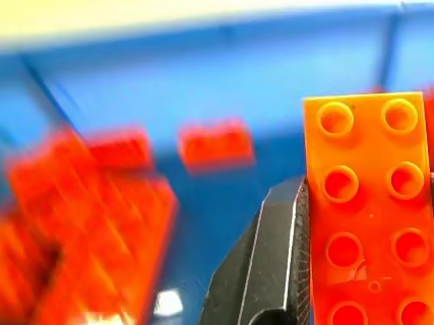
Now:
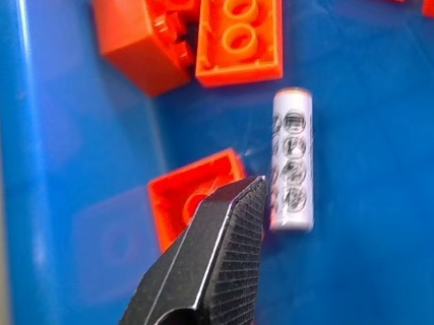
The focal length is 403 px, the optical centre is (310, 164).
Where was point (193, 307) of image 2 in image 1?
on the gripper
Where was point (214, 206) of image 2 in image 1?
on the gripper
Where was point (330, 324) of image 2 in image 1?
out of view
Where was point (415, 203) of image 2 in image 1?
out of view
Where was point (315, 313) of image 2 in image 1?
out of view
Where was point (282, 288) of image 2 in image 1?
out of view
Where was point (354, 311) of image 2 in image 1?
out of view
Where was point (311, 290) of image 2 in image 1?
out of view
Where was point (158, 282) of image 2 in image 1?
on the gripper
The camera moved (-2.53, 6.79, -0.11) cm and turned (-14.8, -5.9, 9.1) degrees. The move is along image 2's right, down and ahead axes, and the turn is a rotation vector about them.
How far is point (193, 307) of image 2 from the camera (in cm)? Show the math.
Match in image 1: it moves with the camera, so can't triangulate
Depth by eye ≈ 5.9 cm
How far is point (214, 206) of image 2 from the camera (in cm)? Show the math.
Match in image 1: it moves with the camera, so can't triangulate
Depth by eye ≈ 7.9 cm
